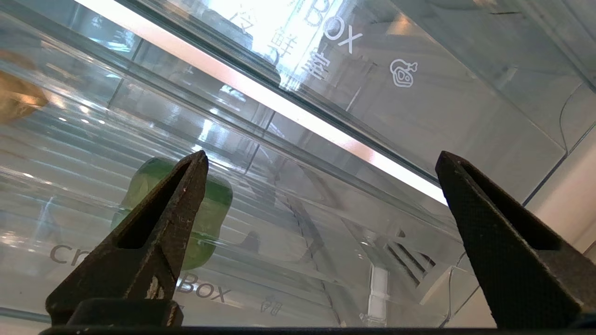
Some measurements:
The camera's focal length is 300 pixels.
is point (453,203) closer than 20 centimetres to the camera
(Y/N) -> Y.
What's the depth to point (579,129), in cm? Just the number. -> 21.3
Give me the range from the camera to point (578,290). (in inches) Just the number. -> 2.6
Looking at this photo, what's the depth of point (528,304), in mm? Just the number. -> 76
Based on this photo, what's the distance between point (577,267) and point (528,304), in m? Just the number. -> 0.014
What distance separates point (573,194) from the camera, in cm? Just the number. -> 21.5
